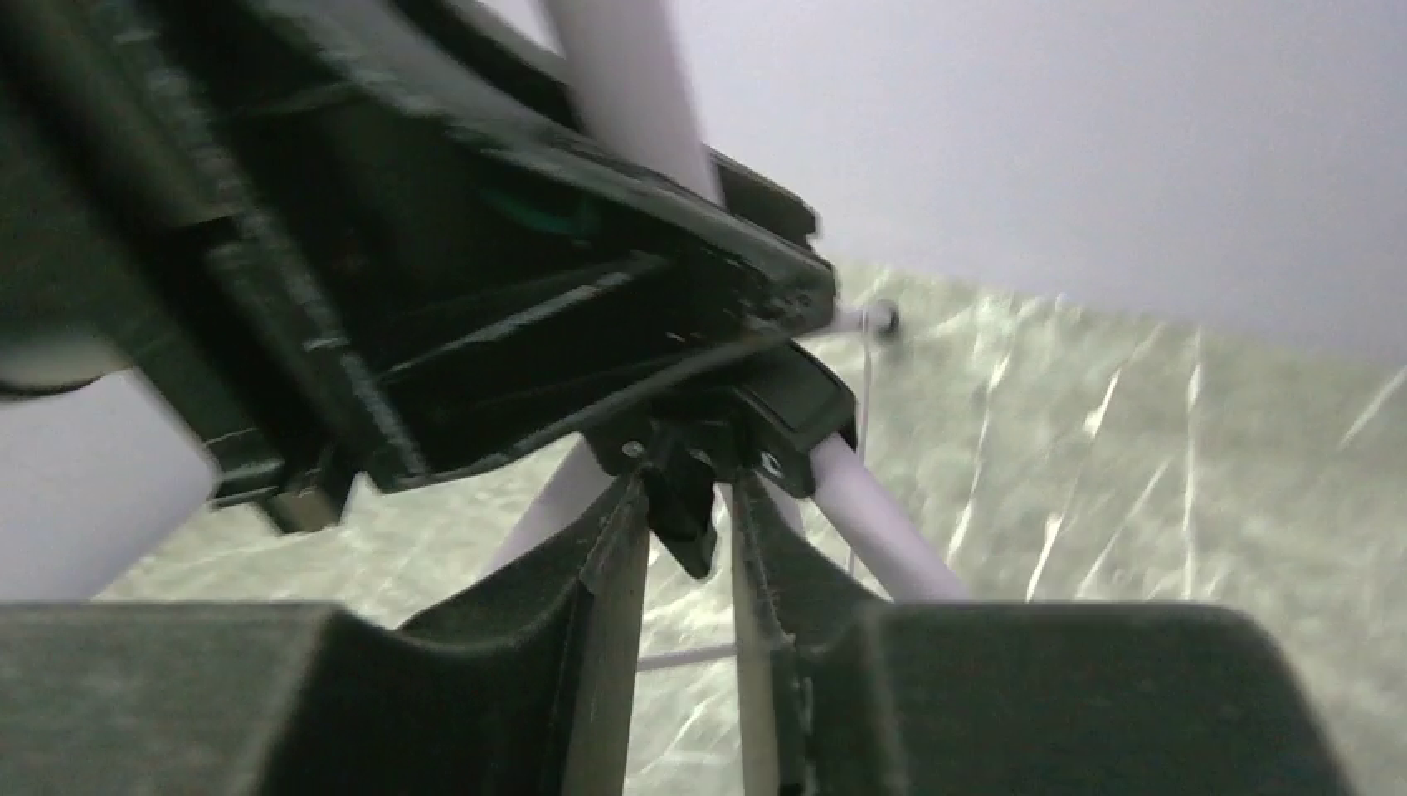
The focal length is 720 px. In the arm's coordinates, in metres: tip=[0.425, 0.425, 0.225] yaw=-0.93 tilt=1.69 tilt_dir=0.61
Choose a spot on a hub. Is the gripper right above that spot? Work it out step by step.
Hub: pixel (684, 518)
Going straight down, the gripper lands at: (688, 485)
Offset right in the picture ≈ 0.000 m
Offset up in the picture ≈ -0.009 m
Picture right, in the arm's axes = (cos(yaw), sin(yaw)) = (cos(-0.93), sin(-0.93)) = (0.598, -0.802)
Picture up, in the arm's axes = (-sin(yaw), cos(yaw)) = (0.802, 0.598)
Move = offset right × picture right + offset up × picture up = 0.000 × (0.598, -0.802) + (-0.009) × (0.802, 0.598) = (-0.007, -0.005) m
Goal = tip + move = (0.425, 0.425) + (-0.007, -0.005) = (0.418, 0.420) m
Distance to move = √((-0.007)² + (-0.005)²) = 0.009 m
Lined up (within 0.02 m)? 0.009 < 0.02, so yes
